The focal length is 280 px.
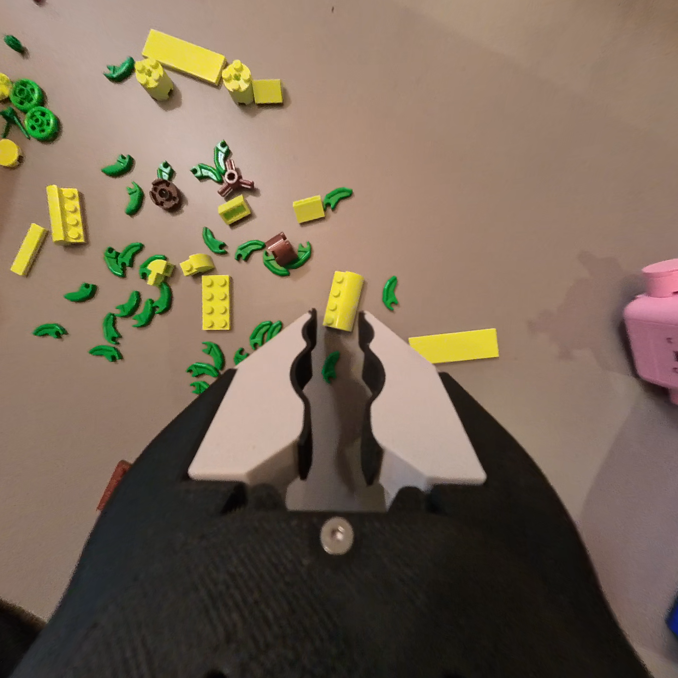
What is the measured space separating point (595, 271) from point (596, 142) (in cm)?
7.1

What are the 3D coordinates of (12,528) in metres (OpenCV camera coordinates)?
(-0.204, 0.118, 0.177)

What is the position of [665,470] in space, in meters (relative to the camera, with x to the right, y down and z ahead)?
(0.179, 0.072, 0.156)

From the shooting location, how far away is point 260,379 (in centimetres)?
9.0

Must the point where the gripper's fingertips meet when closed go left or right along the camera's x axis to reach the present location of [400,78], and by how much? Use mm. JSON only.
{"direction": "right", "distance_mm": 35}

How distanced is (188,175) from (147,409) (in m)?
0.143

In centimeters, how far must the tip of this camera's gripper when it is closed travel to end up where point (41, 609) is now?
26.1

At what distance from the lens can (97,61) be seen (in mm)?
172

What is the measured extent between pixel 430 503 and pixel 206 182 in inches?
7.69

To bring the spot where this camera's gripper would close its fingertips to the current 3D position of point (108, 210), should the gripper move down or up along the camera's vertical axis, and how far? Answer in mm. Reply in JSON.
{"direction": "up", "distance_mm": 64}

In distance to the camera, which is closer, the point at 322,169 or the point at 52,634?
the point at 52,634

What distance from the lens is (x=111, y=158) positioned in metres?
0.172

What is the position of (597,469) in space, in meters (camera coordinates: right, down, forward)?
(0.144, 0.073, 0.159)

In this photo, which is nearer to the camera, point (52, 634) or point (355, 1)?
point (52, 634)

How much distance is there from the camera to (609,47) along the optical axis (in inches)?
6.15

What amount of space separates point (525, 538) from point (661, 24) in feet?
0.889

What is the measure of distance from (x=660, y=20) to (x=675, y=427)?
0.221 metres

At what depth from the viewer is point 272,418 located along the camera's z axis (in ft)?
0.252

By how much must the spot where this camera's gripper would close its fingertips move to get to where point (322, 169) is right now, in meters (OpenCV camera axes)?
(-0.010, -0.084, 0.013)

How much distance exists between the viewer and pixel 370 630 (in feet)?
0.131

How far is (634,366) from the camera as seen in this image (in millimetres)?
157

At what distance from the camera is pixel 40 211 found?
175mm

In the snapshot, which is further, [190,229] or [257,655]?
[190,229]

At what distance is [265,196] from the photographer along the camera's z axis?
0.551 ft

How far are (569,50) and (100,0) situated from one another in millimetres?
275
